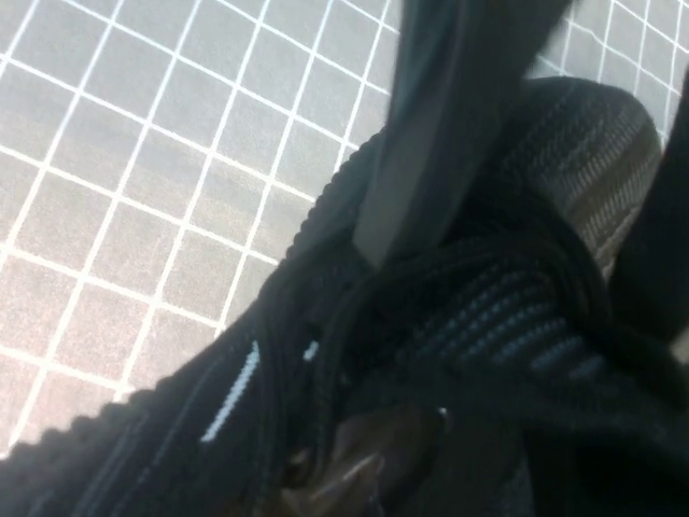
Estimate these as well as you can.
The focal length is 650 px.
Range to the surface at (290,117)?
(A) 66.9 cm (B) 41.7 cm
B

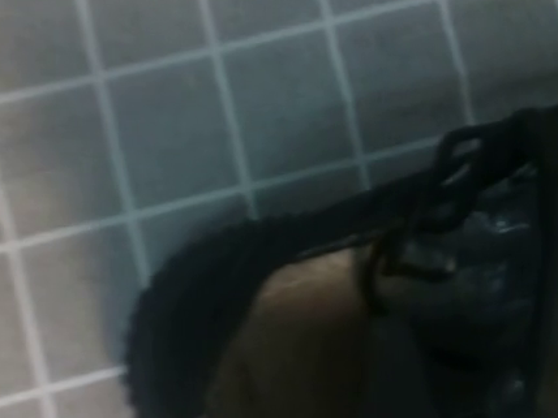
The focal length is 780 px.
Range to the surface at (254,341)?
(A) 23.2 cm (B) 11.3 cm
A

